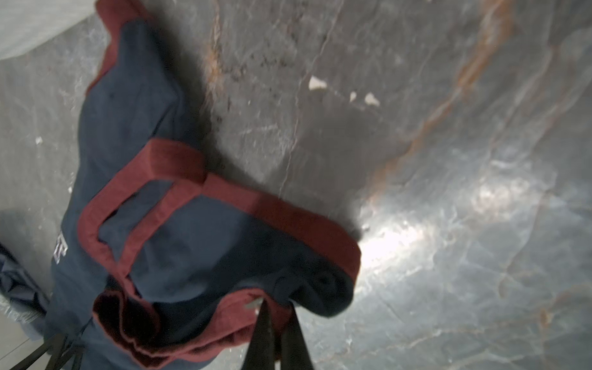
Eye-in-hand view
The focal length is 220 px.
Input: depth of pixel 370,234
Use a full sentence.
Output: In camera coordinates, pixel 370,234 has a depth of 11.5 cm.
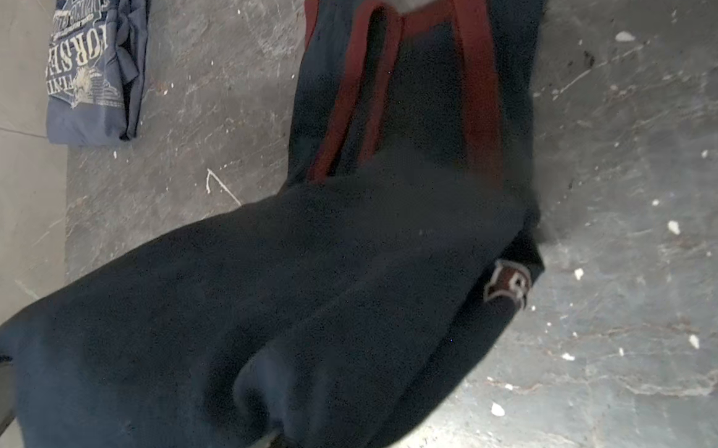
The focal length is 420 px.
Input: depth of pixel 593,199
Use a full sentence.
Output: In camera coordinates, pixel 593,199 has a depth of 26.5 cm.
